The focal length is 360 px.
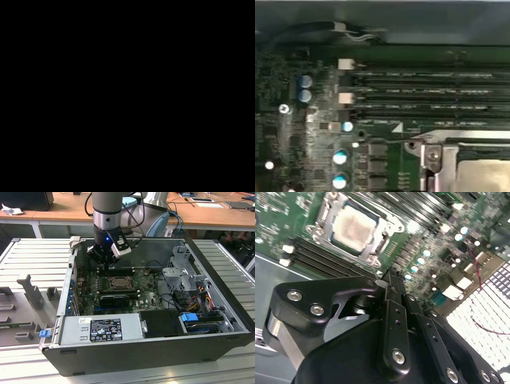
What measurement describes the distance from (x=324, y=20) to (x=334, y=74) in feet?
0.204

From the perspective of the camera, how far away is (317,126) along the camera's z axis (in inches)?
9.01

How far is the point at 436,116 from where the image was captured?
22.6 cm

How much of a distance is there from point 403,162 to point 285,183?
0.252 ft

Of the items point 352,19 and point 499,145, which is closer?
point 352,19

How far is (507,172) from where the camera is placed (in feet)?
0.716

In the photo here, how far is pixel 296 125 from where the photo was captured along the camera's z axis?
0.752 feet

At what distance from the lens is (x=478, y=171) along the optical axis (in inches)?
8.63

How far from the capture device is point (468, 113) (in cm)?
22.5

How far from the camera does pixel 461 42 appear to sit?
22.1cm

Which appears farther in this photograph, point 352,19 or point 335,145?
point 335,145

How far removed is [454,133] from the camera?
22.5cm

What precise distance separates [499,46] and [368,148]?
105 millimetres

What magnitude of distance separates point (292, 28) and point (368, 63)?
66 mm

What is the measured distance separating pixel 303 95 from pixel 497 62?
0.123 meters

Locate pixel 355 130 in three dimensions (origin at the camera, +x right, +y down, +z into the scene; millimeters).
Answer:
(-17, 22, 229)

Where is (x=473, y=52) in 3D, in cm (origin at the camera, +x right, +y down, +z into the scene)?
(5.8, -2.8, 22.4)

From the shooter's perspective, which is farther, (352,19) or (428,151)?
(428,151)

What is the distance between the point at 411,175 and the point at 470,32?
95 millimetres

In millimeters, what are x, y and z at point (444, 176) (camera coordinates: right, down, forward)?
(38, 49, 221)

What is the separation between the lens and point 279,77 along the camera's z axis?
0.751 ft
